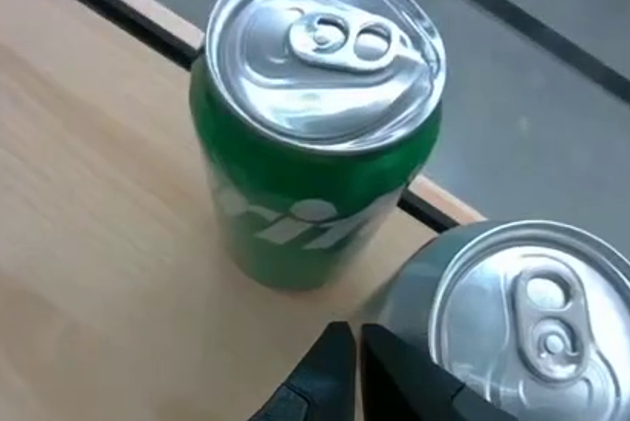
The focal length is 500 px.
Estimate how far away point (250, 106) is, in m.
0.107
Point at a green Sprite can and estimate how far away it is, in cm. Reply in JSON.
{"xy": [317, 74], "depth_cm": 10.8}
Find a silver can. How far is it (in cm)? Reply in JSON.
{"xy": [528, 336], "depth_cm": 12.2}
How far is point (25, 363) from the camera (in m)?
0.202
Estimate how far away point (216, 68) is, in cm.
10.8
